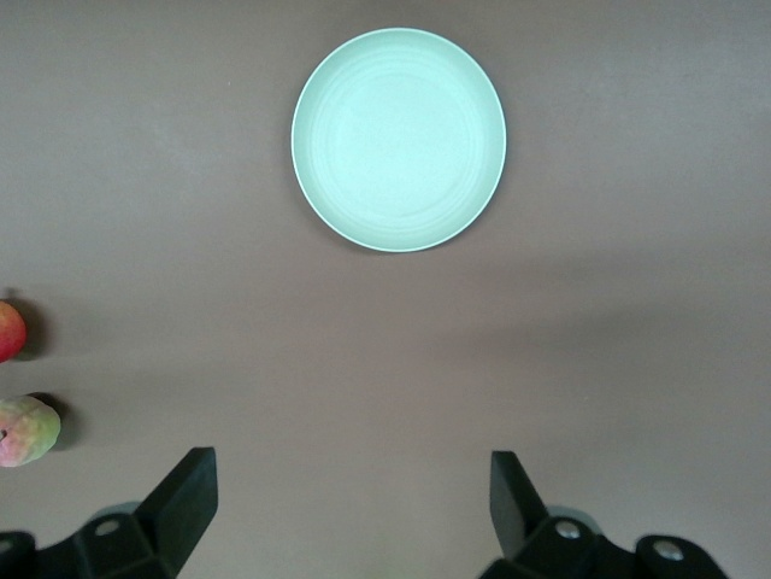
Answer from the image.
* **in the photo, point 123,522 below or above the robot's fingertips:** below
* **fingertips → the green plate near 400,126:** 41.9 centimeters
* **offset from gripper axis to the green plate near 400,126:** right: 2.7 centimeters / up: 19.8 centimeters
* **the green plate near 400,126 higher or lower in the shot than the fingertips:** higher
